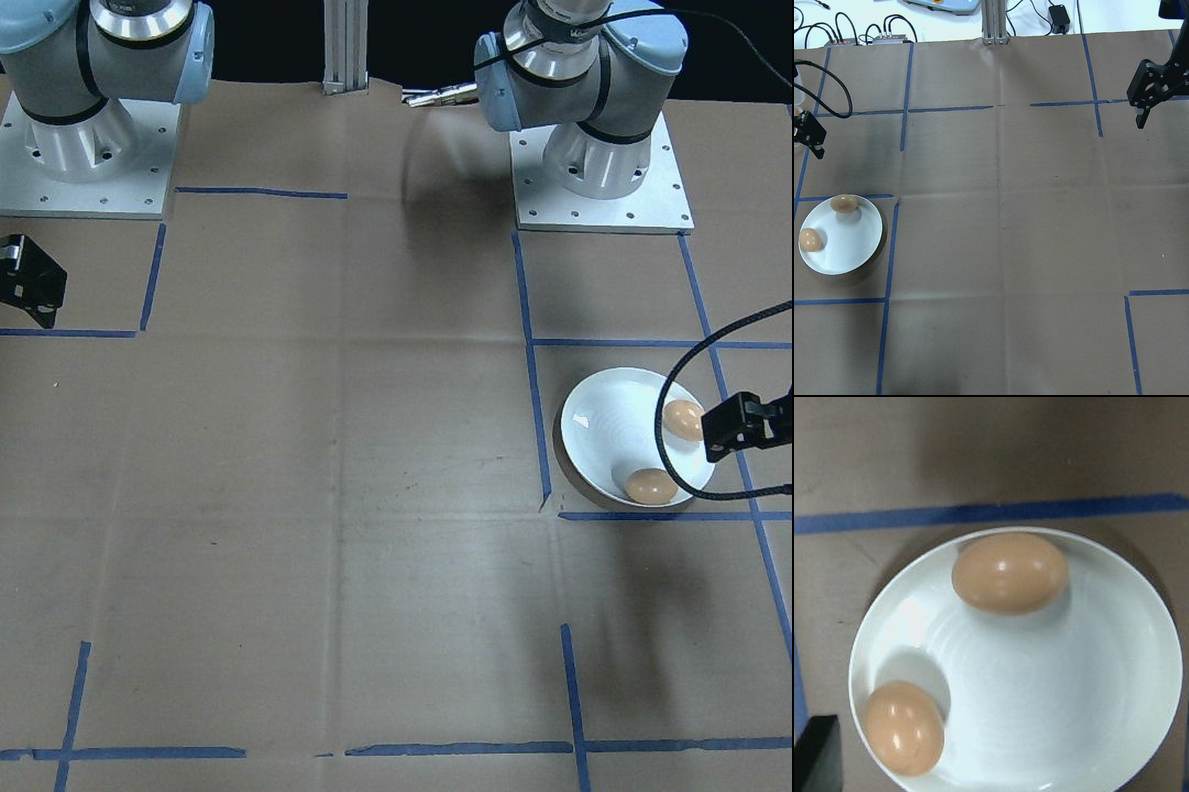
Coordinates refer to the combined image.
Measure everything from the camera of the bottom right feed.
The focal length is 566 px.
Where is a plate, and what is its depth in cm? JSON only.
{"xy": [1062, 705], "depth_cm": 33.5}
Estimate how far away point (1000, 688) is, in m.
0.332
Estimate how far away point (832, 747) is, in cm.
13.4
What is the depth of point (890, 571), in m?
0.316
